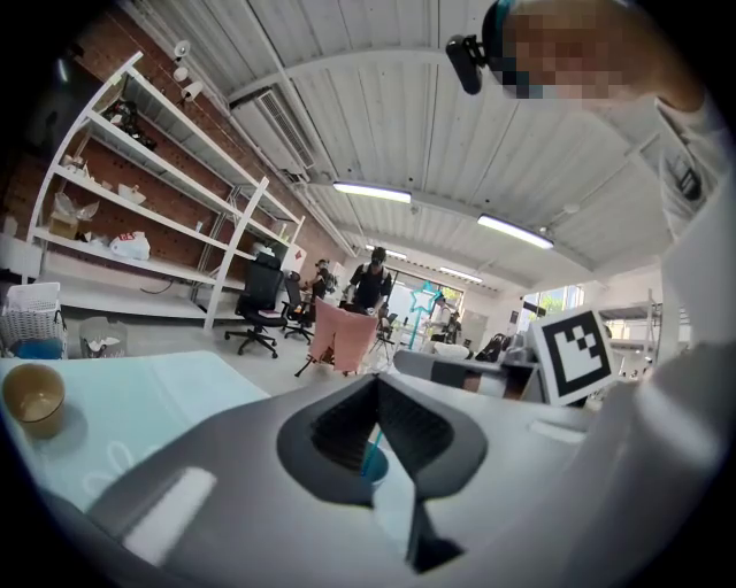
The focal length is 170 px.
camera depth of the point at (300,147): 1.88 meters
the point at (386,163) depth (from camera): 2.07 meters
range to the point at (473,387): 0.12 meters
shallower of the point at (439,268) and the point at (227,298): the point at (227,298)
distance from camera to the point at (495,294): 5.04 meters
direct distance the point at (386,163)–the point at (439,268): 3.12 meters
